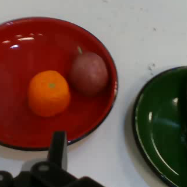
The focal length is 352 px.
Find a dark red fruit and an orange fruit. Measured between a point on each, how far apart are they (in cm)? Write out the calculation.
Dark red fruit: at (89, 74), depth: about 52.8 cm
Orange fruit: at (48, 92), depth: about 50.3 cm
Difference across the image: about 6.5 cm
Depth difference = 52.8 - 50.3 = 2.5 cm
Straight-line distance = sqrt(difference across the image^2 + depth difference^2) = sqrt(6.5^2 + 2.5^2) = 7.0 cm
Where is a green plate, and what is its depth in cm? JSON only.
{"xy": [157, 119], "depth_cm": 55.0}
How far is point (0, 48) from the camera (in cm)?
59.6
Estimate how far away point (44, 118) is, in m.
0.537
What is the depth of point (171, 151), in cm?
52.1
